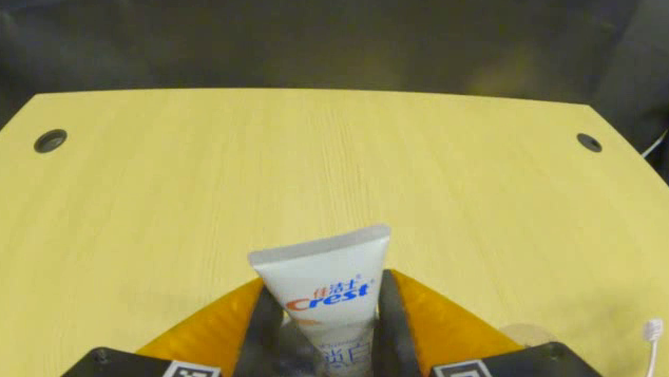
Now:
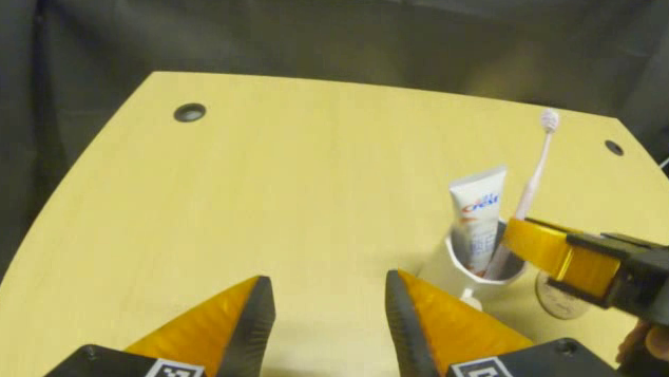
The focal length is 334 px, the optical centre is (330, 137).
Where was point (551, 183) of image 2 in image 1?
[501, 194]
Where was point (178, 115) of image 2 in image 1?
[40, 145]
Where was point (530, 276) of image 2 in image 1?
hidden
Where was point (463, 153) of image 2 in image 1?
[374, 169]
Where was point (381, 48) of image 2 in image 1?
[275, 40]
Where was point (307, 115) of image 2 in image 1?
[176, 132]
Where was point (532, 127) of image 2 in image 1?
[477, 124]
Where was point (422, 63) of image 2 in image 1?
[330, 55]
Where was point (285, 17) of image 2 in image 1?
[159, 16]
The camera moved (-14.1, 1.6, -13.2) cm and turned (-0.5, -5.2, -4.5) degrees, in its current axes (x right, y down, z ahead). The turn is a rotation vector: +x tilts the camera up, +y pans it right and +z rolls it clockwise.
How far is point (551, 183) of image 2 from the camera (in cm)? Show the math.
In image 1: (501, 194)
Lens distortion: too large to triangulate
Depth by eye: about 49.2 cm
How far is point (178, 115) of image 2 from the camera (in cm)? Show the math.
In image 1: (40, 145)
Lens distortion: too large to triangulate
Depth by eye: about 56.2 cm
